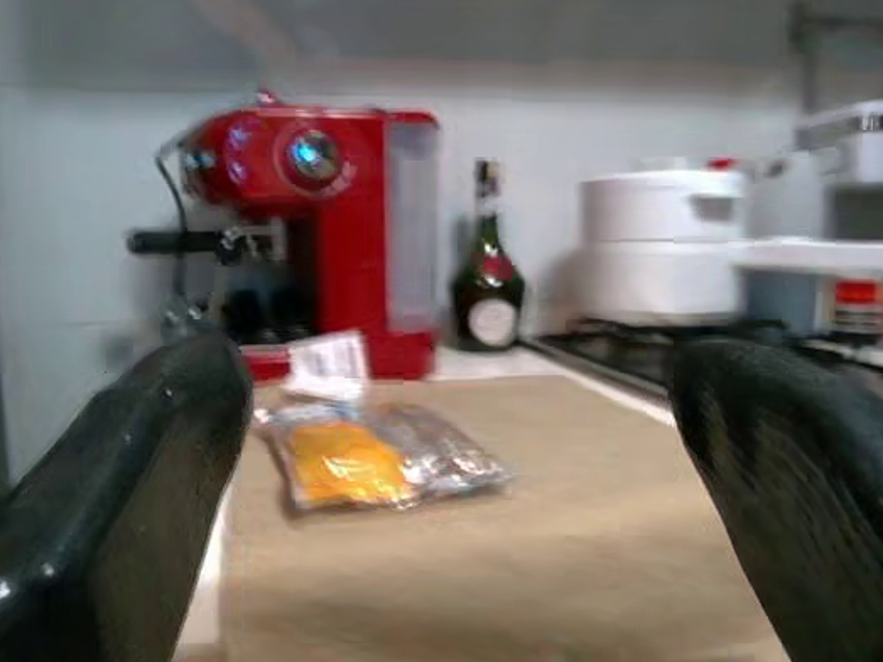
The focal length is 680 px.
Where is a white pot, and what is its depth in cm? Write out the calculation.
Pixel: (662, 247)
Edges: (656, 327), (662, 170)
Span in pixels = sqrt((662 - 656)^2 + (327 - 170)^2) = 157 px
Real span: about 17.7 cm
Distance = focal length * real span / span in pixels = 680 * 17.7 / 157 = 76.7 cm
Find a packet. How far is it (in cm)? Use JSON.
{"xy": [368, 458], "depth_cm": 41.0}
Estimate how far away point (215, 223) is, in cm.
81.5
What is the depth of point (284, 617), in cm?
32.3
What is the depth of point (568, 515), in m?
0.390
